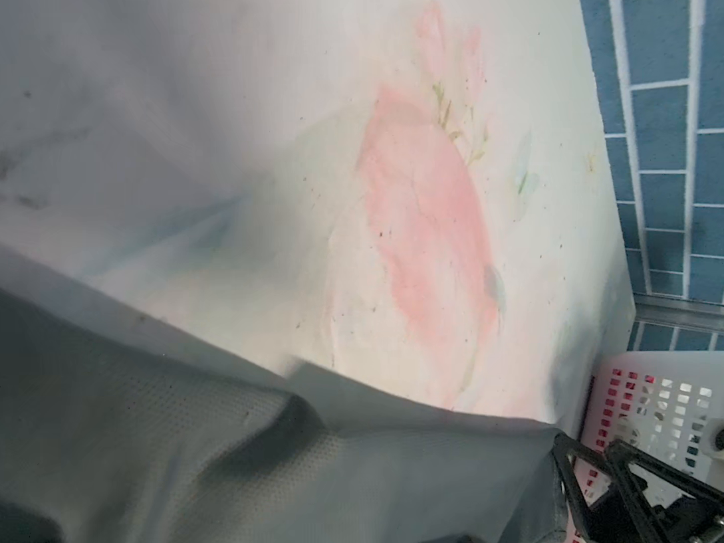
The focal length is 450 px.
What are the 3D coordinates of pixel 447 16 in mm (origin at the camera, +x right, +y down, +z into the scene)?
(30, -92, 191)

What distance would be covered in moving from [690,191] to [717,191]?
0.019 m

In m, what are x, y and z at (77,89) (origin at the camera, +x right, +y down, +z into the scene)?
(-0.054, -0.033, 0.077)

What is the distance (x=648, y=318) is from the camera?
819 mm

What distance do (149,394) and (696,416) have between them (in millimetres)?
549

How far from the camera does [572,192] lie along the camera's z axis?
1.239ft

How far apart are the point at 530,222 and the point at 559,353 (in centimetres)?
16.4

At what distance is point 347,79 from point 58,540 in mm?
138

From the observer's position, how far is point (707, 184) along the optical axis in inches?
20.66

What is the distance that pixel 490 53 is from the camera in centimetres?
22.9

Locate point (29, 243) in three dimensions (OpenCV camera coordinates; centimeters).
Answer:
(-6.2, -0.5, 7.2)

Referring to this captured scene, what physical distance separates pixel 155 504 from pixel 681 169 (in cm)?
55.5

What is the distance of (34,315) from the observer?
0.238ft

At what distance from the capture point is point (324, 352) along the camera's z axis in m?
0.152

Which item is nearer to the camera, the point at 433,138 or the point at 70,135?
the point at 70,135

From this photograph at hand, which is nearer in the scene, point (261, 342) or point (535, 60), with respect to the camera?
point (261, 342)

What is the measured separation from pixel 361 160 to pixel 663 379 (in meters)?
0.487

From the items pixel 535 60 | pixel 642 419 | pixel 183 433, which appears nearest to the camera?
pixel 183 433

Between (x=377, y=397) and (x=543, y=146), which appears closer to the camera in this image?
(x=377, y=397)

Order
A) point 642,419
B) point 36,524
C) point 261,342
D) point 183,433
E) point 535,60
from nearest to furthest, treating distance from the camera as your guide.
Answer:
point 36,524
point 183,433
point 261,342
point 535,60
point 642,419

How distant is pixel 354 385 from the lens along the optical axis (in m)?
0.169

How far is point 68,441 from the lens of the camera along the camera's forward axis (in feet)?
0.255

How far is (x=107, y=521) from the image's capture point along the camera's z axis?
0.085 meters
